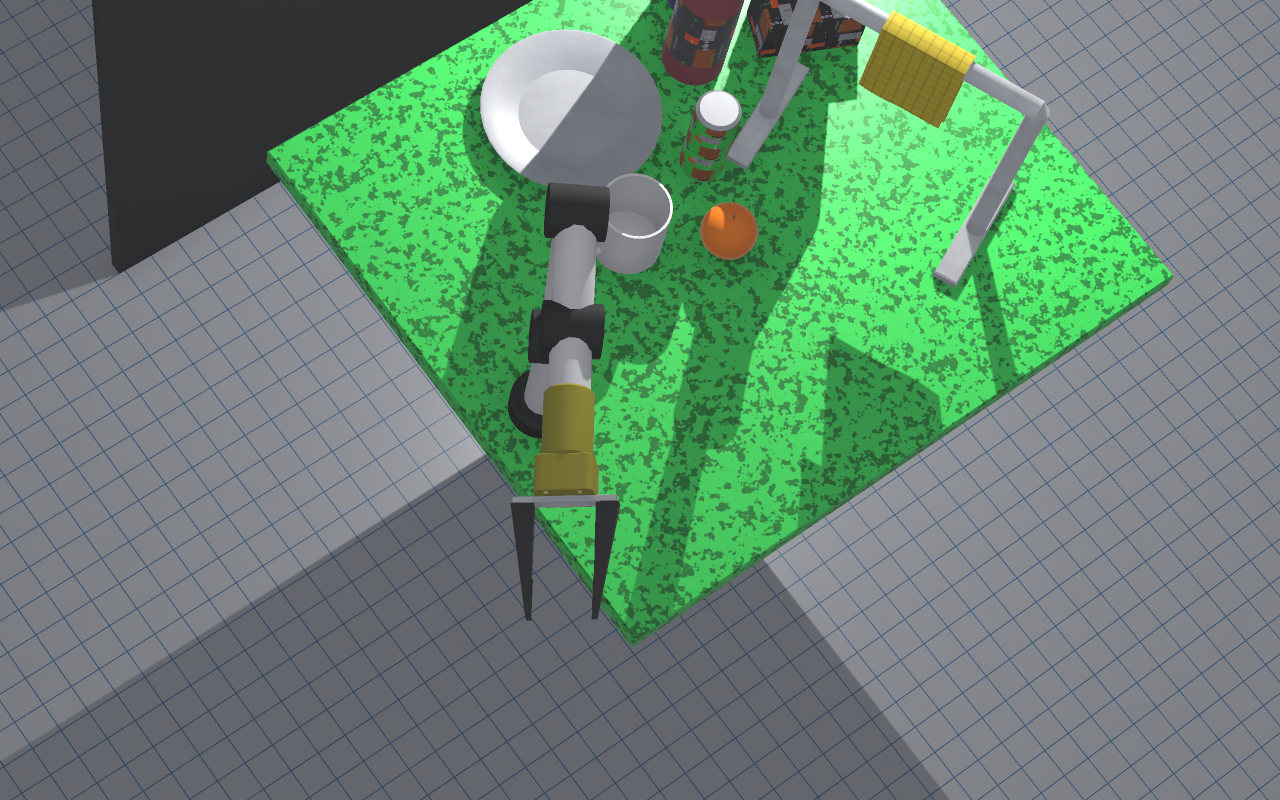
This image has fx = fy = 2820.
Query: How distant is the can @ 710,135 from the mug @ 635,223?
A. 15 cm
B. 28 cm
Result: A
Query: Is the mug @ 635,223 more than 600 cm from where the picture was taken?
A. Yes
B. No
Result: B
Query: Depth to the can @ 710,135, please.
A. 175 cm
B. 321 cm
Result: B
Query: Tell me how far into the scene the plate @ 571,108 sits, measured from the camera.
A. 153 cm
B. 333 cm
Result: B
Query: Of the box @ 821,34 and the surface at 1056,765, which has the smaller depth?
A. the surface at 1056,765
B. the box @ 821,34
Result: B
